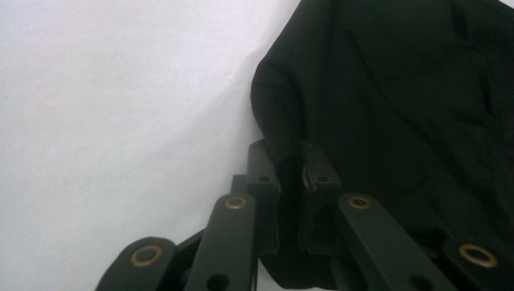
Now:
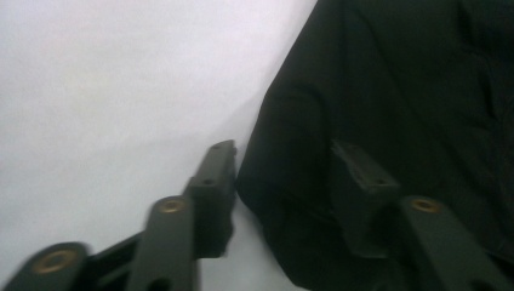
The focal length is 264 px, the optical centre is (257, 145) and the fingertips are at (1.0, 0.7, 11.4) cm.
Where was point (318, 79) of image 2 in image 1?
[301, 71]
